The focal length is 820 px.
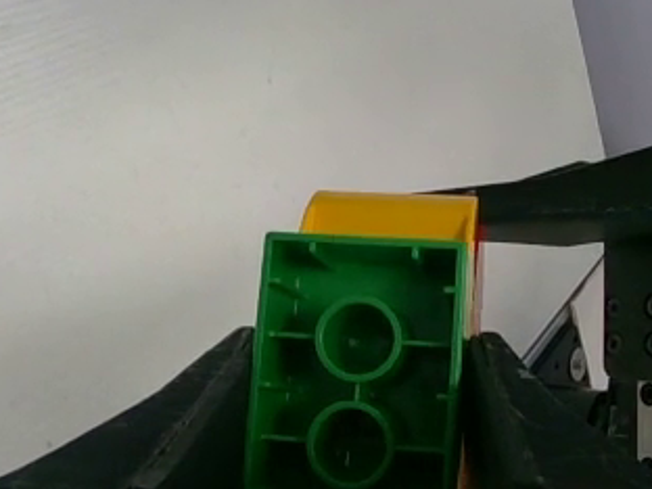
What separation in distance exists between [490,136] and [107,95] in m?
0.327

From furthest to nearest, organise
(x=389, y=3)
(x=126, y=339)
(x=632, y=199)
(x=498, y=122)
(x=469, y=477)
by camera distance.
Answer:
(x=498, y=122), (x=389, y=3), (x=126, y=339), (x=632, y=199), (x=469, y=477)

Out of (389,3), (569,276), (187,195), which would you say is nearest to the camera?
(187,195)

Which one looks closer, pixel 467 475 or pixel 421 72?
pixel 467 475

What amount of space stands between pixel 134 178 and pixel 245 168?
0.069 metres

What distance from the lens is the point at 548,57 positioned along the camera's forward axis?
27.04 inches

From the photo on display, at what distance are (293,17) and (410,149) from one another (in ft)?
0.414

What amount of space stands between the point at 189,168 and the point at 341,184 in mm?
112

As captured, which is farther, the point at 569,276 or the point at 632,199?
the point at 569,276

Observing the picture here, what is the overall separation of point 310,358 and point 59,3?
0.910 ft

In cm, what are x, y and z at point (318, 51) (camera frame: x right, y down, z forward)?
(-0.4, -11.1, 47.4)

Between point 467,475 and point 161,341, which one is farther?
point 161,341

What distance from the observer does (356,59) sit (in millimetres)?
498

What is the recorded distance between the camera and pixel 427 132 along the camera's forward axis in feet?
1.814

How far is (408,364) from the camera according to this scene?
0.420 ft

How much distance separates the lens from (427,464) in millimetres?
124

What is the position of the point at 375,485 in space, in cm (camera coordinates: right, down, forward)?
(0.8, 3.7, 12.4)

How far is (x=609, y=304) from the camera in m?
0.219

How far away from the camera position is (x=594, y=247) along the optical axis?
0.748 meters

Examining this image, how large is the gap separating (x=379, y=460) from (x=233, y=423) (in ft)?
0.078

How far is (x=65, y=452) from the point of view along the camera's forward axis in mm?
92

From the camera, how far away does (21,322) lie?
342 mm

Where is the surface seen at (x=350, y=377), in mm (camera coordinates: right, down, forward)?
(4, 20, 123)
